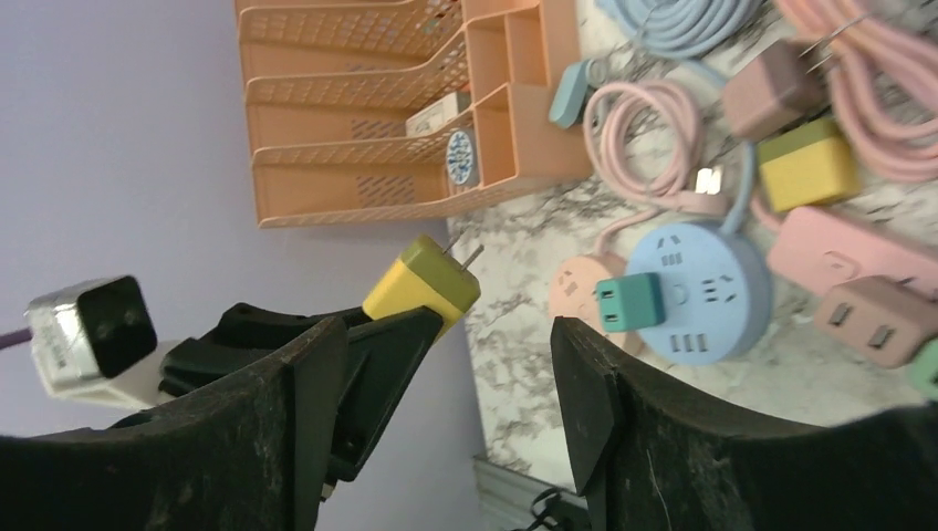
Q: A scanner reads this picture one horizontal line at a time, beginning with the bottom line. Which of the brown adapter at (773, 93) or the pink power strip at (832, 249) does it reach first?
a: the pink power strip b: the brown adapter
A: a: the pink power strip
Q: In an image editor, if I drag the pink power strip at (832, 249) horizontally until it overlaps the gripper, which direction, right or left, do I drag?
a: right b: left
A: b: left
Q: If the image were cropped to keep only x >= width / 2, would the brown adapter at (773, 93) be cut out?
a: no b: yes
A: a: no
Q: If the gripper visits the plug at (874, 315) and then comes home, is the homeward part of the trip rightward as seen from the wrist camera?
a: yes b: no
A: b: no
